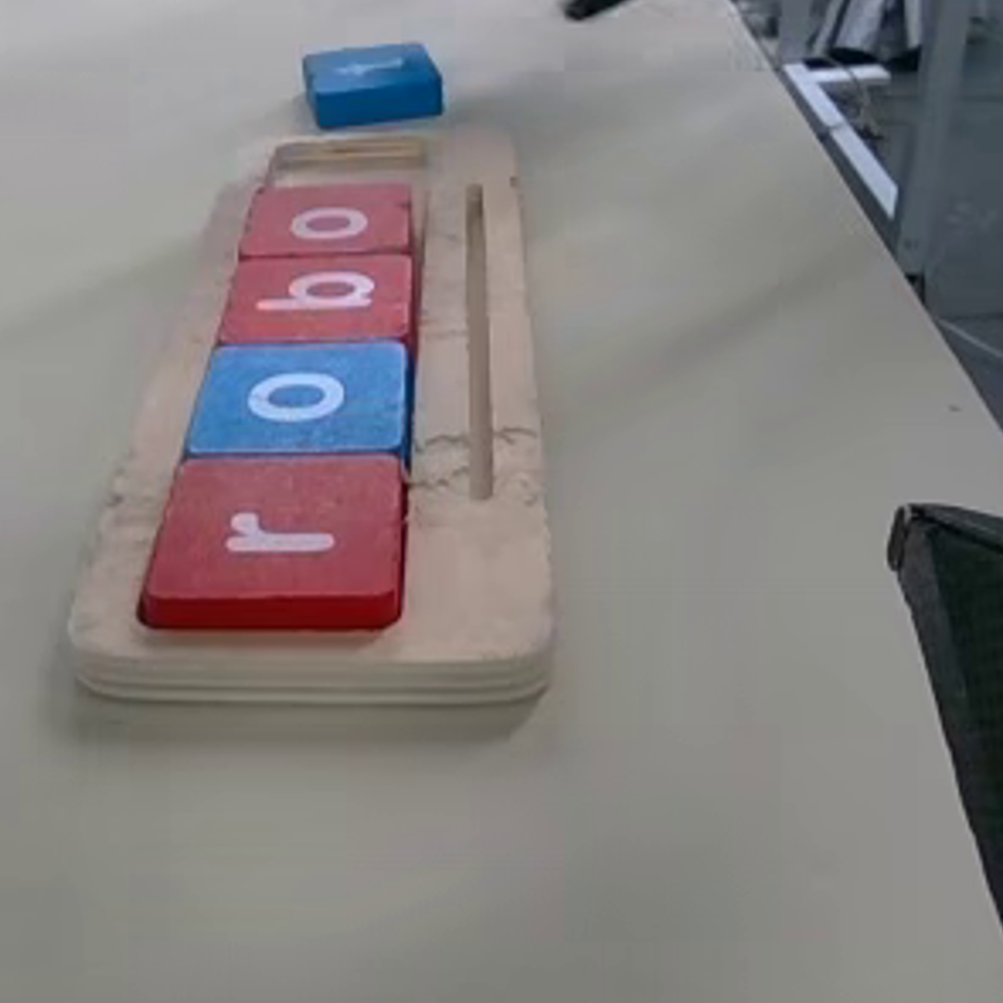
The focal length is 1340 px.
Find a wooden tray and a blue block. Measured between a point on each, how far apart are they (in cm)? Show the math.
Wooden tray: pixel (470, 637), depth ≈ 15.3 cm
Blue block: pixel (273, 399), depth ≈ 18.9 cm
Difference in the image plane ≈ 3.8 cm
Depth difference = 18.9 - 15.3 = 3.6 cm
Distance = √(difference in the image plane² + depth difference²) = √(3.8² + 3.6²) = 5.2 cm
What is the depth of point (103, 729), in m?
0.154
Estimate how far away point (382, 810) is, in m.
0.143
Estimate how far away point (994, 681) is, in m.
0.087
